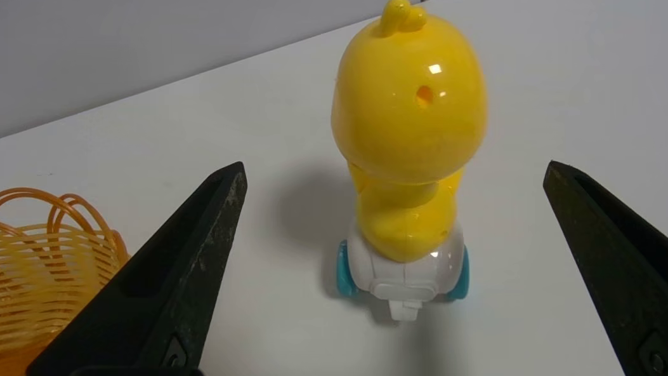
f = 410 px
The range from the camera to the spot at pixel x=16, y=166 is 0.27 meters.
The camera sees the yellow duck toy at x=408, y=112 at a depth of 0.11 meters.
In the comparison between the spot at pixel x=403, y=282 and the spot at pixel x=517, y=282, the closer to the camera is the spot at pixel x=403, y=282.
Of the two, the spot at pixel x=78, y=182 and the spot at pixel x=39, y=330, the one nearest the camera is the spot at pixel x=39, y=330.
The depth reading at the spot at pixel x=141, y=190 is 0.25 meters.
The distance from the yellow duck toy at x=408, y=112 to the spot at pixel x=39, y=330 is 0.19 meters.
